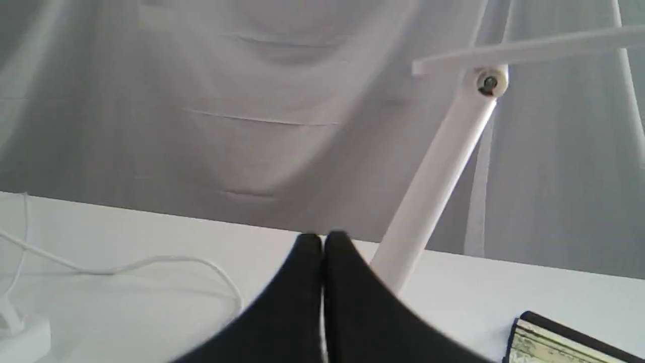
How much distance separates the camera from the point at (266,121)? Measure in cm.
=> approx. 148.2 cm
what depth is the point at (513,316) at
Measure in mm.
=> approx. 580 mm
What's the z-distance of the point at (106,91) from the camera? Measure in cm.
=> approx. 147.7 cm
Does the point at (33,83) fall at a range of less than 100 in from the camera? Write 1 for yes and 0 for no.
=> 1
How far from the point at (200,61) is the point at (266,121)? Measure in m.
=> approx. 0.281 m
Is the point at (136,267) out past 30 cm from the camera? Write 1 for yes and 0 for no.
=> 1
